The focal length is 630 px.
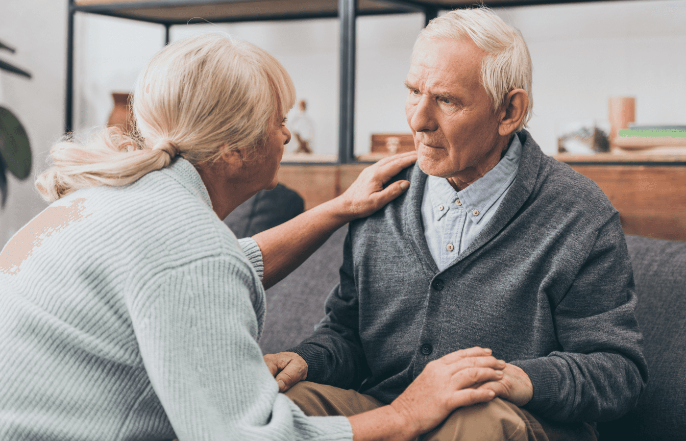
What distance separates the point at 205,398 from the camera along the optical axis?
802 millimetres

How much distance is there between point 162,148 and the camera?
936mm

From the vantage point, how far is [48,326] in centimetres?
84

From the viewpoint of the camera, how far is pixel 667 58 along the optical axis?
219 cm

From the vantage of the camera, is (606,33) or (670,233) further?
(606,33)

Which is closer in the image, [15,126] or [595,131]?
[595,131]

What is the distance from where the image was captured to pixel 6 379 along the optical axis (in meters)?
0.85

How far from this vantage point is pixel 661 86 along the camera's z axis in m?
2.20

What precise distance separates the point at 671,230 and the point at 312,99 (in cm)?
167

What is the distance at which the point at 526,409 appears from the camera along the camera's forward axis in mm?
1047

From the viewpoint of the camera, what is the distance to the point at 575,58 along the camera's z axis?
2.34 metres

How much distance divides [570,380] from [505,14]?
1766mm

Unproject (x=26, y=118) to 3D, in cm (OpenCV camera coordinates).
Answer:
(-159, -51, 316)

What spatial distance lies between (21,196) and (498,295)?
9.14 feet

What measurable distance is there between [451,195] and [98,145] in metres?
0.67

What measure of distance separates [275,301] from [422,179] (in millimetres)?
717

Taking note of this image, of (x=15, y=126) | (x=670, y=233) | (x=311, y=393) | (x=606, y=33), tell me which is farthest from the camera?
(x=15, y=126)

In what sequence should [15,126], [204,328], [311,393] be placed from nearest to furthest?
[204,328] → [311,393] → [15,126]

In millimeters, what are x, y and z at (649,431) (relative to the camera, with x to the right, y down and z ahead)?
(638, 440, 1312)

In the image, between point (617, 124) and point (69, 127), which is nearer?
point (617, 124)

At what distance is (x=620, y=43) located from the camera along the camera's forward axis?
7.41 feet

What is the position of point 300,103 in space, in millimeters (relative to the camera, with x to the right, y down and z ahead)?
(-177, -491, 2639)

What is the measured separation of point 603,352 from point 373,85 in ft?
6.15
